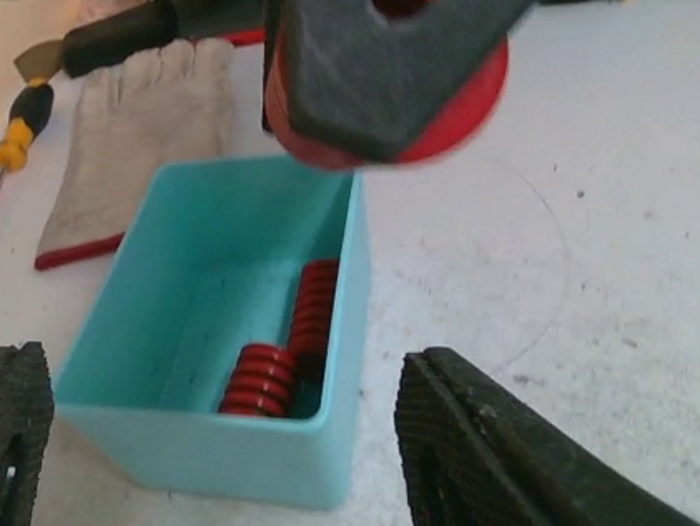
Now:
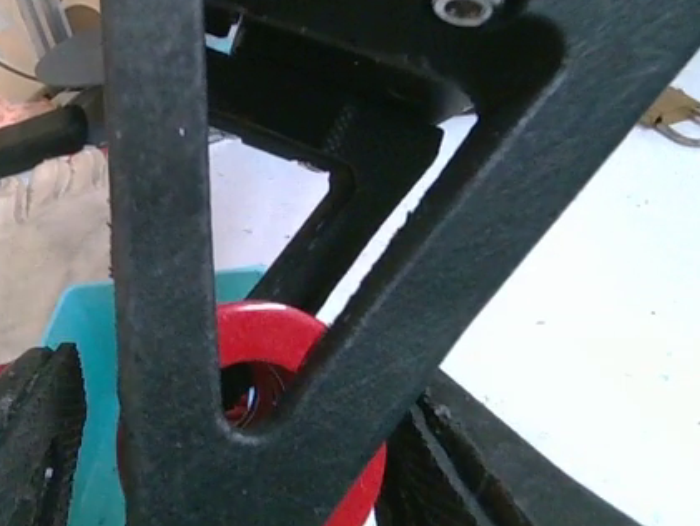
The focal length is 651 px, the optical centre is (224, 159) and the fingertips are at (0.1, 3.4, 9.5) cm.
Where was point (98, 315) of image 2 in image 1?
[186, 193]
